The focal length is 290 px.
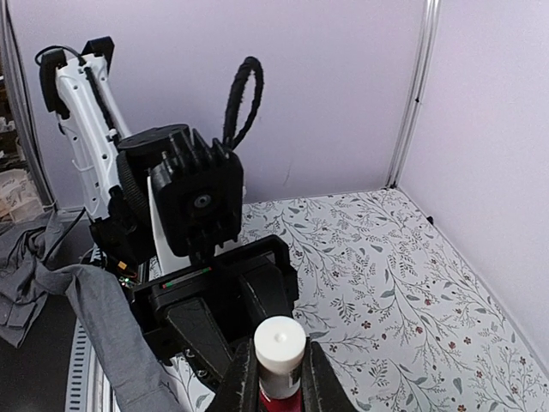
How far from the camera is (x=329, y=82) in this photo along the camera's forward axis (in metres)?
0.674

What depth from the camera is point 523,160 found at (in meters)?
0.442

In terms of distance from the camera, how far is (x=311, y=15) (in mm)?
565

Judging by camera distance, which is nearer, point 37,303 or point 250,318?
point 250,318

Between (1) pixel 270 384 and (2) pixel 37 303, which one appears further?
(2) pixel 37 303

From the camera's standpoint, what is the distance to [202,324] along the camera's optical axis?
0.415 feet

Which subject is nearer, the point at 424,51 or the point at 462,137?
the point at 462,137

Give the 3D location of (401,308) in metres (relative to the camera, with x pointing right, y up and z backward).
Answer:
(0.241, -0.200, -0.502)

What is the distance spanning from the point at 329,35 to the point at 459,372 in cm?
74.8

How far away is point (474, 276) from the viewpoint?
1.847 ft

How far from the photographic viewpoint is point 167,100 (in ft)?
1.983

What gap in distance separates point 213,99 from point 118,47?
9.85 inches

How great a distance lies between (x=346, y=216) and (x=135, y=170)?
0.603 metres

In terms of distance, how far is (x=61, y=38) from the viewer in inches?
17.36

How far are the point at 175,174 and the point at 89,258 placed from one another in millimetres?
598

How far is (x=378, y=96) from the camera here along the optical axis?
28.59 inches

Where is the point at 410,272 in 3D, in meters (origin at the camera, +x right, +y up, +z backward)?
(0.292, -0.148, -0.577)

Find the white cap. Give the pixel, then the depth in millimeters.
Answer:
(280, 343), 74 millimeters
